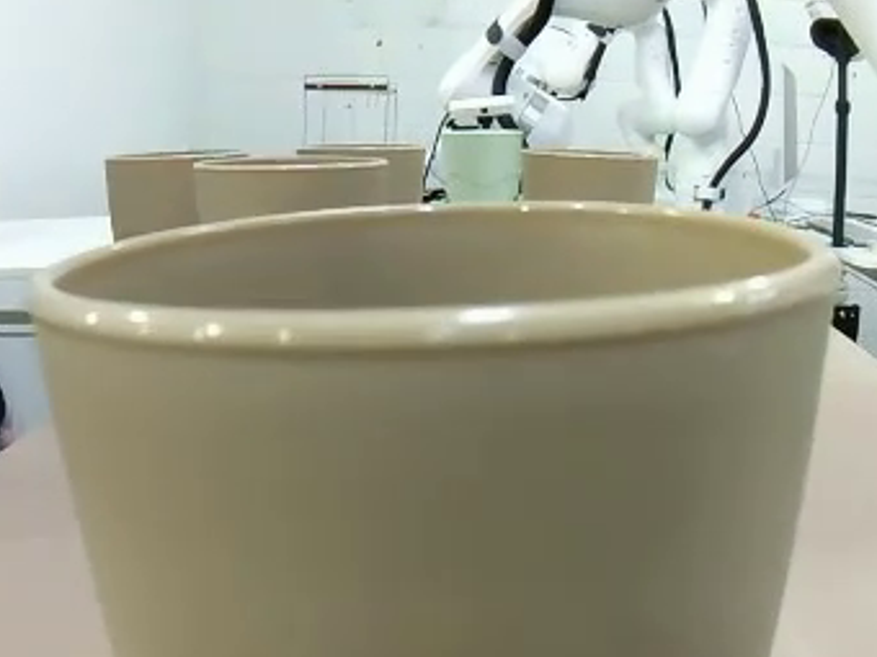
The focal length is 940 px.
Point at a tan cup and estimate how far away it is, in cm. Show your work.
Position in the image: (555, 176)
Edges: (524, 176), (656, 176)
Apparent span = 656 − 524 = 132 px
Actual span ≈ 8.2 cm
Distance from the camera = focal length × actual span ÷ apparent span = 940 × 8.2 ÷ 132 = 58.4 cm
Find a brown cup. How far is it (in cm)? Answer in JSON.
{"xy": [241, 189], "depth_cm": 45.1}
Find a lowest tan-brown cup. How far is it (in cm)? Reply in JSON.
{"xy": [413, 467], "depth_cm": 5.8}
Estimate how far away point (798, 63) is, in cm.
278.2
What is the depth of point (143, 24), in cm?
295.3
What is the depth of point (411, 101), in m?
3.557
